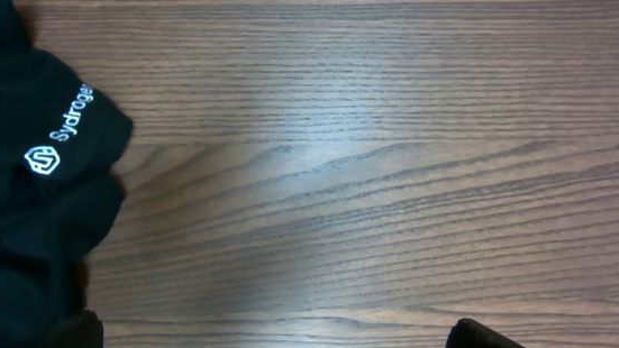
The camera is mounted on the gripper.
<question>Ignore everything else; how wide is the small white logo at x=43, y=156? (in centimeters)</question>
<answer>1.7 cm</answer>
<question>depth from camera for the small white logo at x=43, y=156
(in centimeters)</question>
<answer>20.2 cm</answer>
